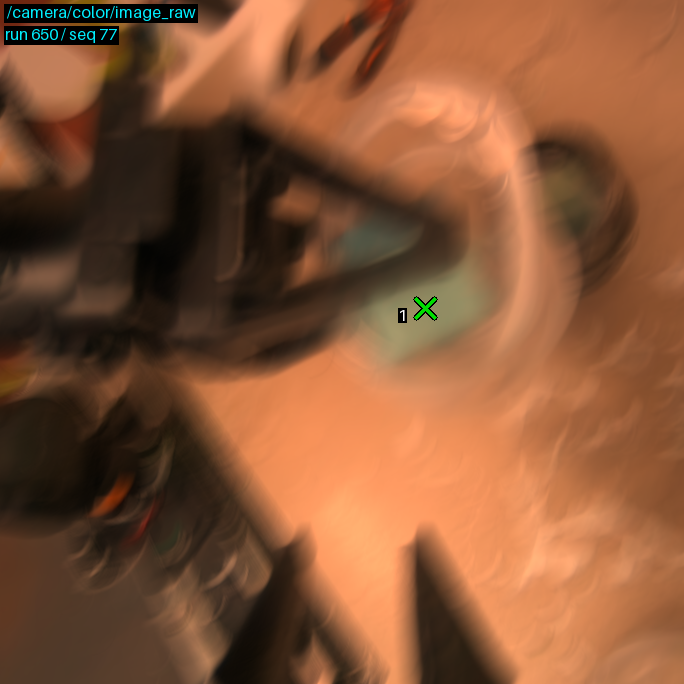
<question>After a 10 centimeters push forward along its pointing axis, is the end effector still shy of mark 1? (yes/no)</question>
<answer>no</answer>
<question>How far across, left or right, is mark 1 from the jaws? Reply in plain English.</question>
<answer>To line the gripper up with mark 1, it needs to move 2 centimeters right.</answer>
